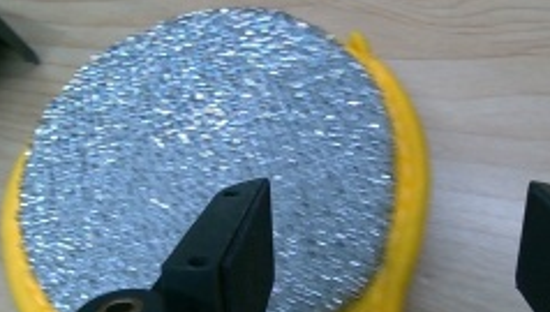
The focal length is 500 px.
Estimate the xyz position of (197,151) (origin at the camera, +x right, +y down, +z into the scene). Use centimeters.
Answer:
(-2.0, -0.1, 14.1)

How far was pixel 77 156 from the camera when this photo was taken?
5.94 inches

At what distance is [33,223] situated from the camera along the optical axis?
14.7 cm

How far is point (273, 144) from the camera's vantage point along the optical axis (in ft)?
0.44

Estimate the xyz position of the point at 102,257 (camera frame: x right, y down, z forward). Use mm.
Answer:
(-44, 27, 136)

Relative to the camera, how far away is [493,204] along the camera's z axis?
0.14 metres

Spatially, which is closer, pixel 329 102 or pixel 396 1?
pixel 329 102

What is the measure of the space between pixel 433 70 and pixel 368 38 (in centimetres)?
2.7

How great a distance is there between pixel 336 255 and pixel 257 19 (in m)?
0.08

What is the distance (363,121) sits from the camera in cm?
13.2

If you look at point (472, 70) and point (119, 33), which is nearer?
point (472, 70)

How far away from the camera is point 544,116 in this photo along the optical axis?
0.497 ft

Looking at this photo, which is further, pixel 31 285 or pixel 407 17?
pixel 407 17

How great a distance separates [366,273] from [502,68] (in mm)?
93

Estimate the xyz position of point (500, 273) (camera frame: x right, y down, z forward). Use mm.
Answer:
(64, 34, 134)

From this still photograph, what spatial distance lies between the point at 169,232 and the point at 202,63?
1.97 inches

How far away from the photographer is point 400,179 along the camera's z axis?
0.13 metres

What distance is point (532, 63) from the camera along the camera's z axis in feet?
0.53

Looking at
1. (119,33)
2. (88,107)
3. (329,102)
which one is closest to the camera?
(329,102)

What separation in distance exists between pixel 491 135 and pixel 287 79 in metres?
0.07

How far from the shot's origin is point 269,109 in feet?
0.46

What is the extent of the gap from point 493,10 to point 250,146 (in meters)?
0.10

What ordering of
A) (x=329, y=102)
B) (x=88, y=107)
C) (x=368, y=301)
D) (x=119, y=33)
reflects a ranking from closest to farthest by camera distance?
(x=368, y=301) → (x=329, y=102) → (x=88, y=107) → (x=119, y=33)
